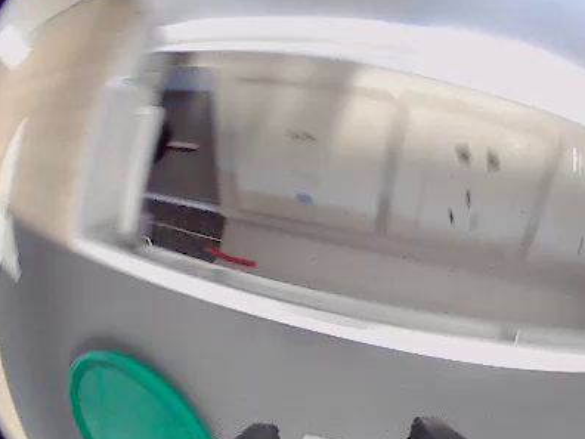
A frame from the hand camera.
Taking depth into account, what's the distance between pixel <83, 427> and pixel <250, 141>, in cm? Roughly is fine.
20 cm
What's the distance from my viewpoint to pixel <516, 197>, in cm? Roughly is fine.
21 cm
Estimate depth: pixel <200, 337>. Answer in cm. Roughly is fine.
13 cm
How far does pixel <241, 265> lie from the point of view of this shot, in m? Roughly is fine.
0.29 m
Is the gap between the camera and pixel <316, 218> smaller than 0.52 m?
Yes
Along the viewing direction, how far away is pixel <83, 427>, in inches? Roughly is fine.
5 in
